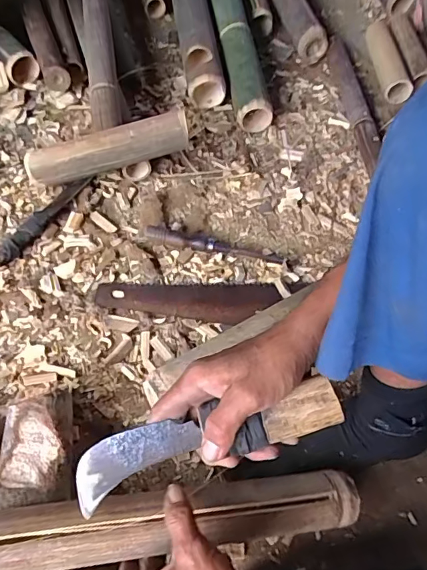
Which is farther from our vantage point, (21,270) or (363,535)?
(21,270)

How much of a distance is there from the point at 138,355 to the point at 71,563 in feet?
0.881

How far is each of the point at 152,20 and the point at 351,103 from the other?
1.760ft

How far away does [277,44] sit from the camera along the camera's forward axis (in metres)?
1.115

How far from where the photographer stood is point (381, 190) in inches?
11.34

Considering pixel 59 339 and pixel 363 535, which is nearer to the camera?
pixel 363 535

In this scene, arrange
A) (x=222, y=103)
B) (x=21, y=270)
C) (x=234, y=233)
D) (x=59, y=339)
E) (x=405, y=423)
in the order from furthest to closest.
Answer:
1. (x=222, y=103)
2. (x=234, y=233)
3. (x=21, y=270)
4. (x=59, y=339)
5. (x=405, y=423)

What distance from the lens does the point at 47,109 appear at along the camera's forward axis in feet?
3.058

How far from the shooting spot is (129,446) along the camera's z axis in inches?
15.90

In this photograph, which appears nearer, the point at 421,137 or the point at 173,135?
the point at 421,137

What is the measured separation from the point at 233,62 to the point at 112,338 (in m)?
0.615

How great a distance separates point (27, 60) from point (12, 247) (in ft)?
1.520

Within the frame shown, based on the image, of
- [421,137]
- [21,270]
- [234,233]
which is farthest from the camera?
[234,233]

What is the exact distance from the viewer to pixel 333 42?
107.1 centimetres

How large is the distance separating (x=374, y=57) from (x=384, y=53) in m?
0.021

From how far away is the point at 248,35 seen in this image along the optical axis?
993 millimetres

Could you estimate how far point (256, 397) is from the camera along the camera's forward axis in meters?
0.364

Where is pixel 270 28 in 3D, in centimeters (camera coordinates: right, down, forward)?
(12.9, -58.4, 112.7)

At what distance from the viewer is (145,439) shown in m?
0.403

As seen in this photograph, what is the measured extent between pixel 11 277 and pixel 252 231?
1.240 ft

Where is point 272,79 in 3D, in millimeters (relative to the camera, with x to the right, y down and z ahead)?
(123, -430, 1031)

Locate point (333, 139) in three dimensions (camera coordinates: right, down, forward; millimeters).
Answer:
(228, -276, 936)

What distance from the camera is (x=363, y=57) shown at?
110.5cm
